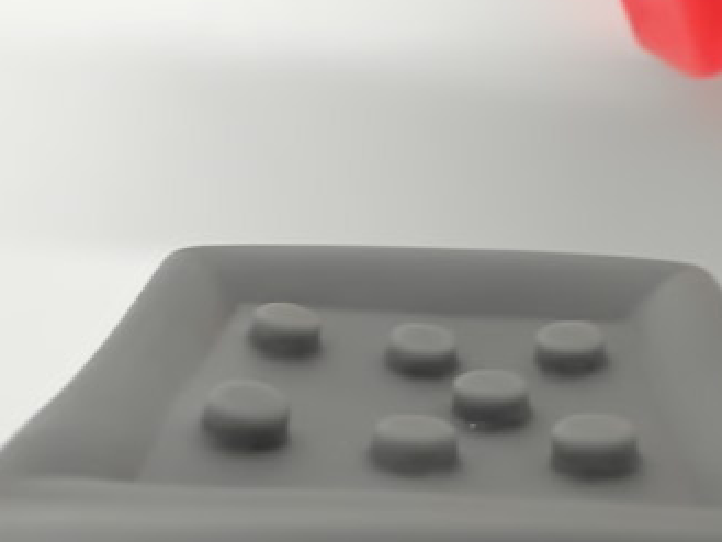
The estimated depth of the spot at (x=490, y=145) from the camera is 0.228 m.
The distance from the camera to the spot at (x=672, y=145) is 0.225 m.
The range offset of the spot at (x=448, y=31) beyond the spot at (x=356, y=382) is 0.134 m.
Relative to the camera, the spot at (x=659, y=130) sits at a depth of 0.224 m.
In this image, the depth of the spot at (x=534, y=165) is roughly 0.228 m.
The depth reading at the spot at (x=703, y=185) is 0.227 m.
